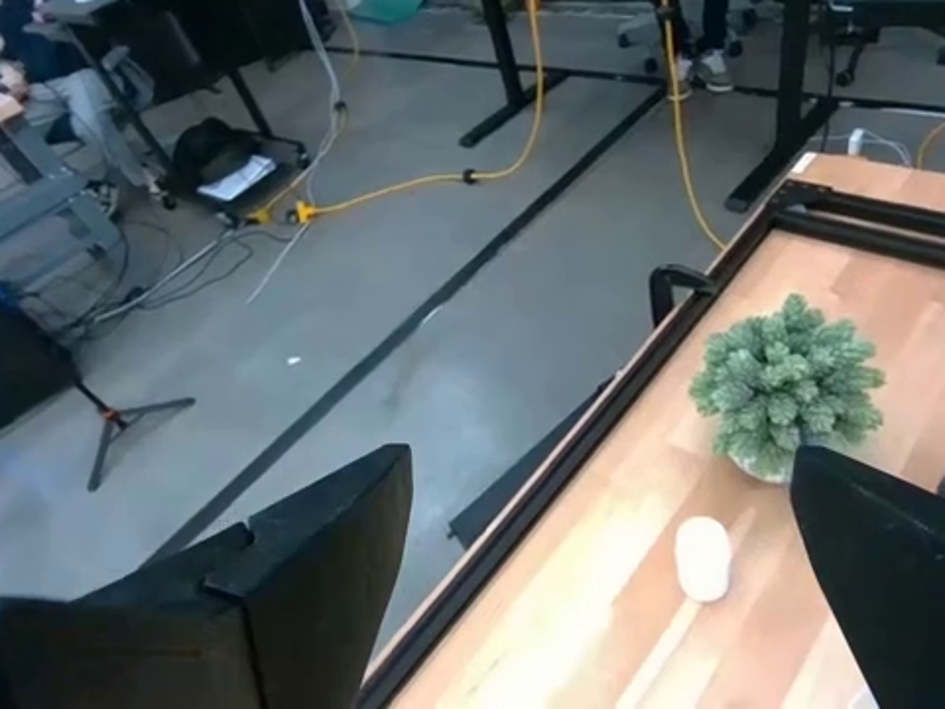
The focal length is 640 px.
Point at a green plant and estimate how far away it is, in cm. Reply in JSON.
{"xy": [782, 385], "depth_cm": 48.4}
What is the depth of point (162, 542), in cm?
178.6
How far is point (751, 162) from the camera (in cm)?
247.5
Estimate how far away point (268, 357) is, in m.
2.275
